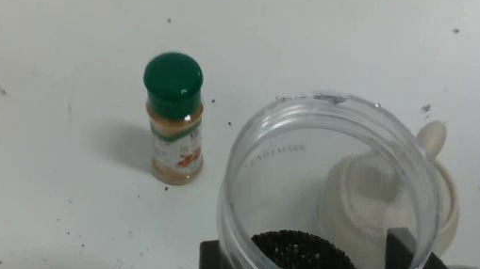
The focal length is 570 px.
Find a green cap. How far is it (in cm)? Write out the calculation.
Location: (172, 75)
Edges: (173, 53), (173, 118)
Apparent size = 118 - 53 = 65 px
True size ≈ 4.0 cm
Distance from the camera = focal length · true size / apparent size = 570 · 4.0 / 65 = 35.1 cm
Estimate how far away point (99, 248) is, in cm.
39.9
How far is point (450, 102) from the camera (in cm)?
47.6
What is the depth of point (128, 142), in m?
0.443
